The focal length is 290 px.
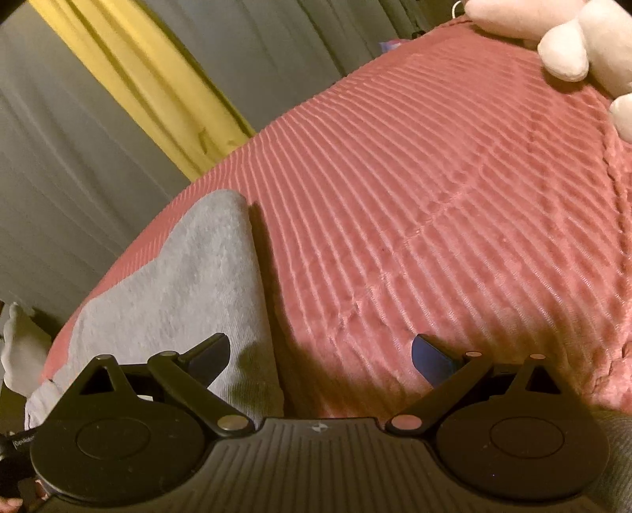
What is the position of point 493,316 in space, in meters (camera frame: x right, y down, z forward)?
(0.095, 0.025, 0.145)

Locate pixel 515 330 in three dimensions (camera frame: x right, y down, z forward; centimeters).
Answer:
(10.4, 3.2, 13.4)

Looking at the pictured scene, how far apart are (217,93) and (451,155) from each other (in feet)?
3.401

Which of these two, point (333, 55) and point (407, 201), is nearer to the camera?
point (407, 201)

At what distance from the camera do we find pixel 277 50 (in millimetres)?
876

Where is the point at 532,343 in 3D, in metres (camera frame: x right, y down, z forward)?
(0.111, 0.038, 0.125)

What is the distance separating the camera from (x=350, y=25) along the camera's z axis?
2.839 feet

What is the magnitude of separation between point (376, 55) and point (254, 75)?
0.510m

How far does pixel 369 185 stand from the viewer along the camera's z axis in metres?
0.246

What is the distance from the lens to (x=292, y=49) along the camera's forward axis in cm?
88.7

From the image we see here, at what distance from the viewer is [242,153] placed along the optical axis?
0.446m

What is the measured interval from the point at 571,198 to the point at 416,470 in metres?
0.204

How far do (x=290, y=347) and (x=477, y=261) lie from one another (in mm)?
137

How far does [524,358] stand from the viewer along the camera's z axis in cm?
12.4

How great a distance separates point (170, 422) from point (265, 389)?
9.4cm

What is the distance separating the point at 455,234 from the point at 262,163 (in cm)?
27.9

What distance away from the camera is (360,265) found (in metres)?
0.208

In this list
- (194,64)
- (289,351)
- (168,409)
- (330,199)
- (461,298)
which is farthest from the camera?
(194,64)

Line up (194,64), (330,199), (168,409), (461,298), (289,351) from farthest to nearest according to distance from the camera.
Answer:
(194,64), (330,199), (289,351), (461,298), (168,409)

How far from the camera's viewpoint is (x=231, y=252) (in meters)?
0.233

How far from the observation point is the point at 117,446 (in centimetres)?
4.1

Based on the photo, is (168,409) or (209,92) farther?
(209,92)
